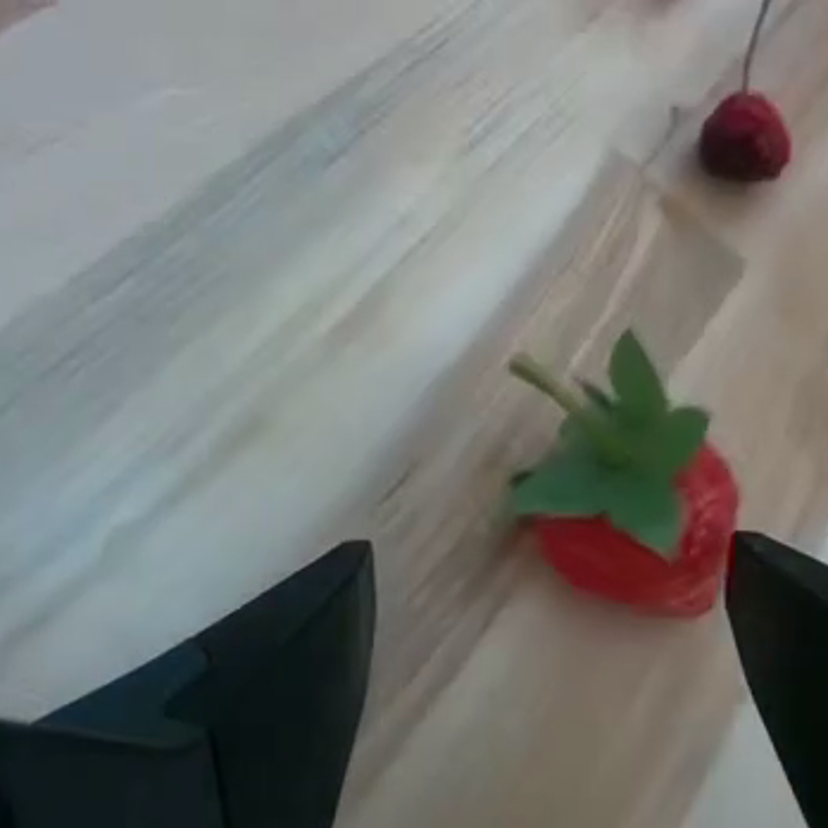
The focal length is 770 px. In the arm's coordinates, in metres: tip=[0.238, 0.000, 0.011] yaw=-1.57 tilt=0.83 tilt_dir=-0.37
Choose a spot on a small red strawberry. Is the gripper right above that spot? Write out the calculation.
Small red strawberry: pixel (624, 498)
Going straight down, the gripper lands at: (492, 598)
Error right in the picture ≈ 0.012 m
Error up in the picture ≈ 0.011 m
Picture right, in the arm's axes = (cos(yaw), sin(yaw)) = (cos(-1.57), sin(-1.57)) = (0.001, -1.000)
Picture up, in the arm's axes = (-sin(yaw), cos(yaw)) = (1.000, 0.001)
Move = error right · picture right + error up · picture up = 0.012 · (0.001, -1.000) + 0.011 · (1.000, 0.001) = (0.011, -0.012) m
Target = tip + move = (0.238, 0.000) + (0.011, -0.012) = (0.249, -0.012) m
Length of the move = √(0.011² + (-0.012)²) = 0.016 m
Lined up (within 0.02 m)? 0.016 < 0.02, so yes
